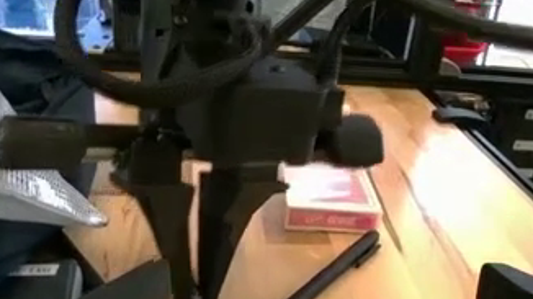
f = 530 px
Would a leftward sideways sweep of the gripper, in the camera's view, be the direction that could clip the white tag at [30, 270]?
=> yes
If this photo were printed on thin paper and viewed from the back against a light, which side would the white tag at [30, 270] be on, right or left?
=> right
